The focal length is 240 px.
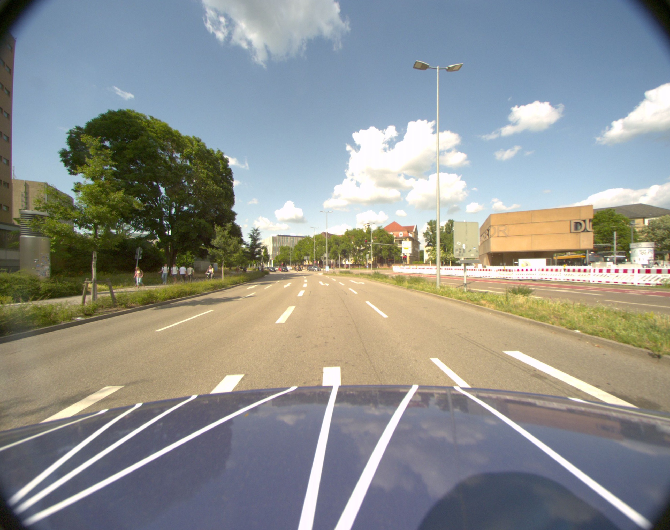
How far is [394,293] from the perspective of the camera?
41.7ft

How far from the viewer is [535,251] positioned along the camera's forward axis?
28528 mm

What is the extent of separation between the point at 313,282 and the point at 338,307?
14256mm

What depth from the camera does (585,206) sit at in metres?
25.3

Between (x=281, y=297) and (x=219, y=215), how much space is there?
2136 cm

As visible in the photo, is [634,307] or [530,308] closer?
[530,308]

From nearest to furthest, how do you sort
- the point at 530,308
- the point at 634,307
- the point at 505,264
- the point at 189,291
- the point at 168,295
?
1. the point at 530,308
2. the point at 634,307
3. the point at 168,295
4. the point at 189,291
5. the point at 505,264

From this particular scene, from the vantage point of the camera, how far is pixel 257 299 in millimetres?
12690

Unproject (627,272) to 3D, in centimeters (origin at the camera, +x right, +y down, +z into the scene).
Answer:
(1659, 30, 1339)

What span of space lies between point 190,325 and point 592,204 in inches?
1465

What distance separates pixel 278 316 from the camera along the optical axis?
26.2 feet

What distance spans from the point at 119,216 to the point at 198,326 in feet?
19.0

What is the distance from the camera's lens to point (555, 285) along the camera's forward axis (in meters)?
15.9

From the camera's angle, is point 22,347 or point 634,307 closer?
point 22,347

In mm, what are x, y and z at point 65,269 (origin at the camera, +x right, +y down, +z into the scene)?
(-26349, 201, 22912)

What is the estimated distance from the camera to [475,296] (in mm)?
10326

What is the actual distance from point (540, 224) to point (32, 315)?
38.2 meters

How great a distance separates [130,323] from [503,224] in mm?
34720

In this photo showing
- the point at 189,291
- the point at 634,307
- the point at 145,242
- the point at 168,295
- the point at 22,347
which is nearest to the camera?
the point at 22,347

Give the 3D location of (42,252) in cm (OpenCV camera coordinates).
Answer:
(-1468, -75, 1174)

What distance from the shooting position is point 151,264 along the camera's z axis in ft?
113

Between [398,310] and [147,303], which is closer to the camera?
[398,310]

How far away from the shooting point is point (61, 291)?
1199 centimetres
